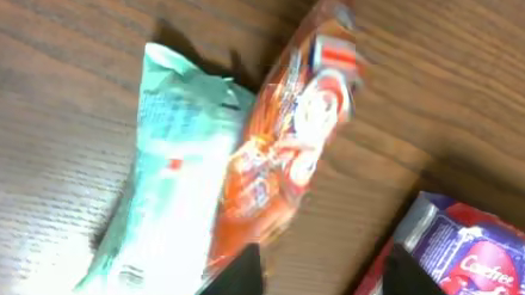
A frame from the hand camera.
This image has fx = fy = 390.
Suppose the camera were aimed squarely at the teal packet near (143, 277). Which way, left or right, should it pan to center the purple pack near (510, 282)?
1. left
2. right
2
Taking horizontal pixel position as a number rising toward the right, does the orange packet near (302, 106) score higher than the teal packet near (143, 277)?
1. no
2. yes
2
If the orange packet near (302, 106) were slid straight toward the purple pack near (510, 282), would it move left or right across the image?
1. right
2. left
1
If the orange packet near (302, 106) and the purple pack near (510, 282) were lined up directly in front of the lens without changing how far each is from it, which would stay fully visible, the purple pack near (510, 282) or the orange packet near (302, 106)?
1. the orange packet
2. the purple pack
1
